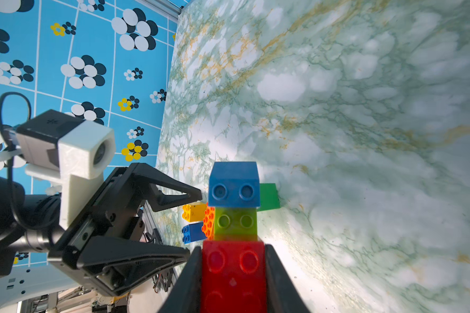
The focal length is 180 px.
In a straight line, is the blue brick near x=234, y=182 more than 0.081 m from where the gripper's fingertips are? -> No.
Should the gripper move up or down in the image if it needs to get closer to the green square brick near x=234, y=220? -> Up.
